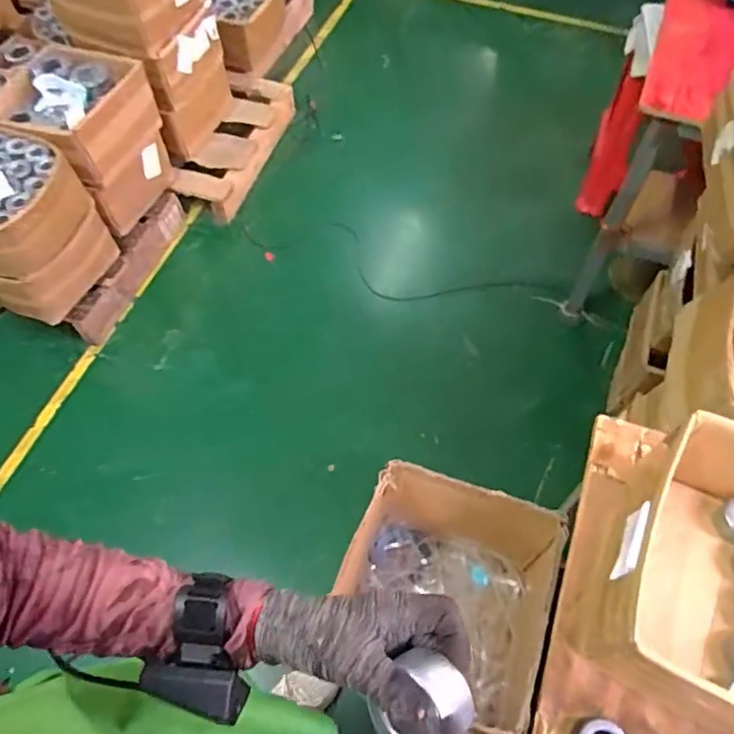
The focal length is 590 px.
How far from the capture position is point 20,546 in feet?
1.28

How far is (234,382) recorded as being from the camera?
1.72m

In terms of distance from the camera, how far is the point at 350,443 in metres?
1.60

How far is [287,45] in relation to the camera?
2.38m

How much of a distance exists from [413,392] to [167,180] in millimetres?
1026

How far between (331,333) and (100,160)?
0.75 m

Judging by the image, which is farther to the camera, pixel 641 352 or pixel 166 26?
pixel 166 26

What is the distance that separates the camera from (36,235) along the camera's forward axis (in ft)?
4.95

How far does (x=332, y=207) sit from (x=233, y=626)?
1816 millimetres

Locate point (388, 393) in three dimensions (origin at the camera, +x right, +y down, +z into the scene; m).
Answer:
(0.064, 0.084, 1.674)

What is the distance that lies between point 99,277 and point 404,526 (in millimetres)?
1167

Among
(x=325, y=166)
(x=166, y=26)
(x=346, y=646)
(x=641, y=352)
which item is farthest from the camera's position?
(x=325, y=166)

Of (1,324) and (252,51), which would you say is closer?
(1,324)

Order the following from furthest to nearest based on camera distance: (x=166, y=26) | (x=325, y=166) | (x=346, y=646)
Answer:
(x=325, y=166) → (x=166, y=26) → (x=346, y=646)

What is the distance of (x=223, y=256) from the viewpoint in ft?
6.32

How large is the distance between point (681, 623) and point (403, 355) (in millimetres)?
1108

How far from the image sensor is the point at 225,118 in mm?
2148

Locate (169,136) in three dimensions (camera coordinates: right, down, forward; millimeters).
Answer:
(-598, -690, 1904)

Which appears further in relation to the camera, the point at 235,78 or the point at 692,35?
the point at 235,78

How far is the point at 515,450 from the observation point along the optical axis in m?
1.54

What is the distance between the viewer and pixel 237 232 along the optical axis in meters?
1.96

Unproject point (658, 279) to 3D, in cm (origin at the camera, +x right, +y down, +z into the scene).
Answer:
(73.6, -21.3, 148.5)

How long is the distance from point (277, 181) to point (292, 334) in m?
0.62
